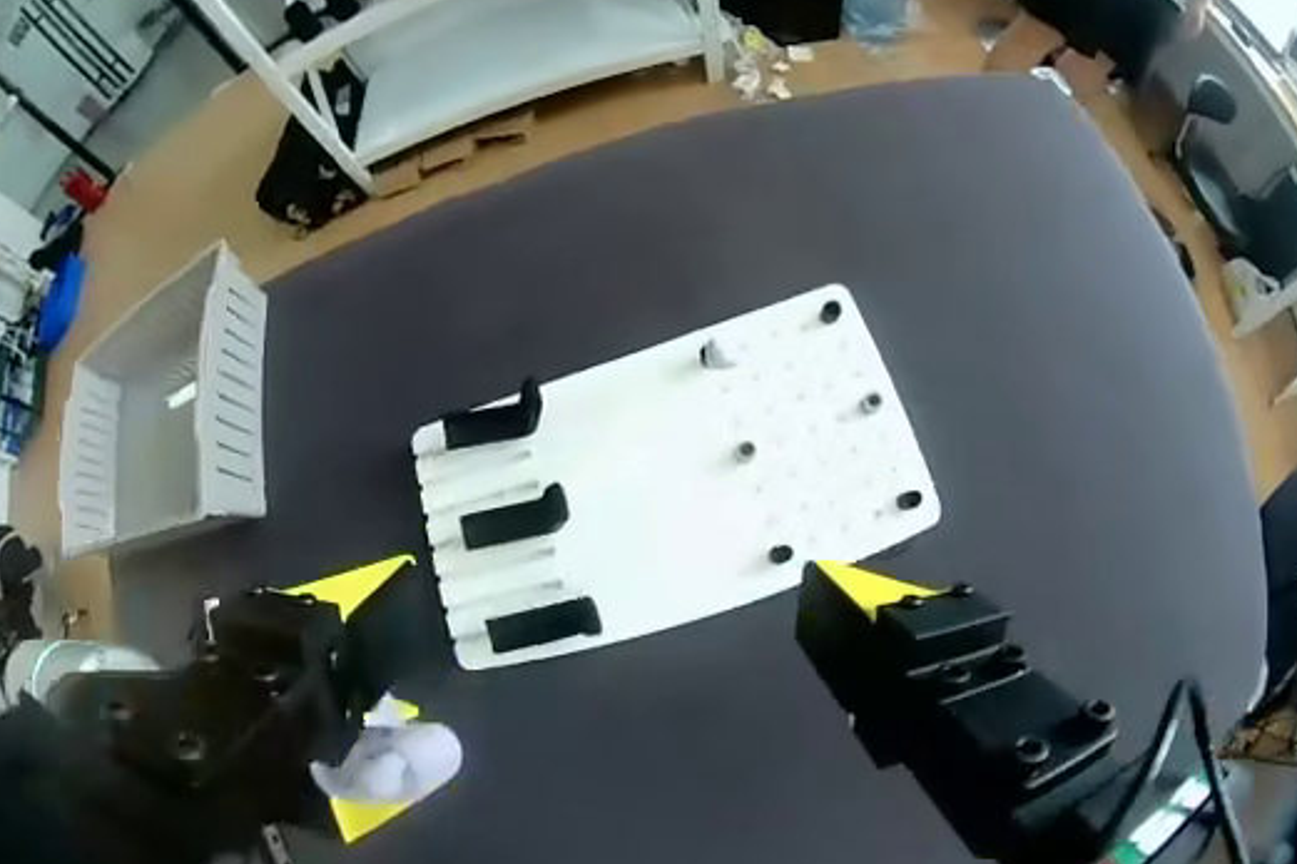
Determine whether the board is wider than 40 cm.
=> no
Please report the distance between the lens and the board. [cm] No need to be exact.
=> 30
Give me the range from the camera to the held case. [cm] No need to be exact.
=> 12
